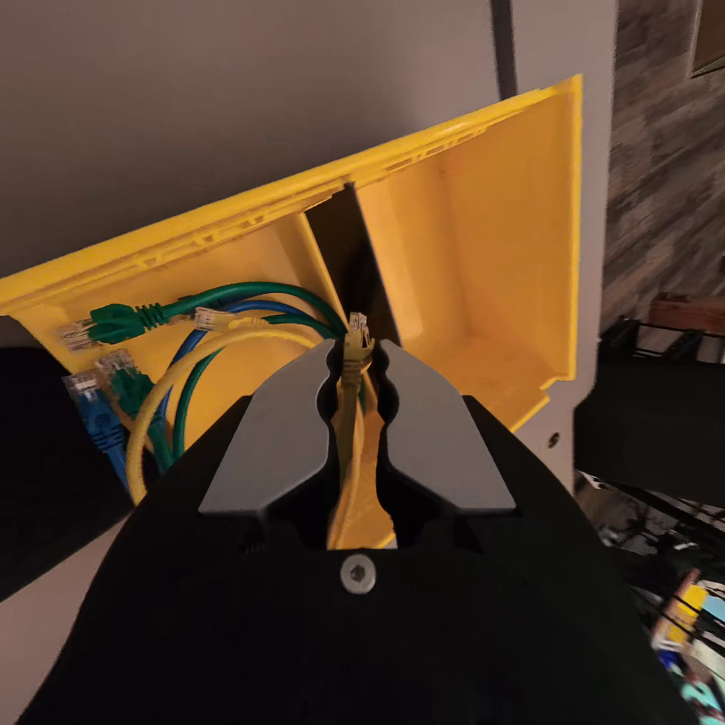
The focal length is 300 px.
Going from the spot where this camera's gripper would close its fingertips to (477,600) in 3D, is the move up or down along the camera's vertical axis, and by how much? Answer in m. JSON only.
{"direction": "down", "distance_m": 0.044}

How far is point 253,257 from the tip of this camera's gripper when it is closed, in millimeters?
112

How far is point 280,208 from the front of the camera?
139mm

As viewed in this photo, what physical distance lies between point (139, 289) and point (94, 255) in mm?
99

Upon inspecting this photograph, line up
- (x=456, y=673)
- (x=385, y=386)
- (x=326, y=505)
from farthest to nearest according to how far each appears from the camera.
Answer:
(x=385, y=386), (x=326, y=505), (x=456, y=673)

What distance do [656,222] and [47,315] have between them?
2873 mm

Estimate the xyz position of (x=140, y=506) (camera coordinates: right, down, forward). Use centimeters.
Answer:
(-4.7, 3.1, 6.5)

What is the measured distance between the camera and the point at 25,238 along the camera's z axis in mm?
151

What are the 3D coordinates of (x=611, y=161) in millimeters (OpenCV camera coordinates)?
(1252, -1015, 1532)

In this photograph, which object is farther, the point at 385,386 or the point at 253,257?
the point at 253,257

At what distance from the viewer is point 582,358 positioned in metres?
0.488

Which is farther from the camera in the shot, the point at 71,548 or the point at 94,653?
the point at 71,548

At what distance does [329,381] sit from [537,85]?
359 mm

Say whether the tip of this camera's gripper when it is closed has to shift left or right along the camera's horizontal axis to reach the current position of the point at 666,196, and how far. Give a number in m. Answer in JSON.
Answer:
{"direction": "right", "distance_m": 1.920}

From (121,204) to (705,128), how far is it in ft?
10.576

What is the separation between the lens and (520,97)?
5.90 inches

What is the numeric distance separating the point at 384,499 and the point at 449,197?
0.871 ft

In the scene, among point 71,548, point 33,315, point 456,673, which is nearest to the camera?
point 456,673

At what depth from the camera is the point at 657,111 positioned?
1.604 metres

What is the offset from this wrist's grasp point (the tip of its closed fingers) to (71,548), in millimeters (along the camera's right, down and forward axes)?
(-177, 121, 41)

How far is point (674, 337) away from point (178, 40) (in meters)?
3.820

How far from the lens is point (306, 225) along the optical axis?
0.213 meters

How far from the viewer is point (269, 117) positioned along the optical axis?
0.186m

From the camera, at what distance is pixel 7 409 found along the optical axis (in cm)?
15.3

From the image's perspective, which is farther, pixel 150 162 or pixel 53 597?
pixel 53 597

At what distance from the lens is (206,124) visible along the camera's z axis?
0.172 m

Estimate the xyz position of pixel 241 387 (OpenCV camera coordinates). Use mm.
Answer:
(-89, 19, 224)
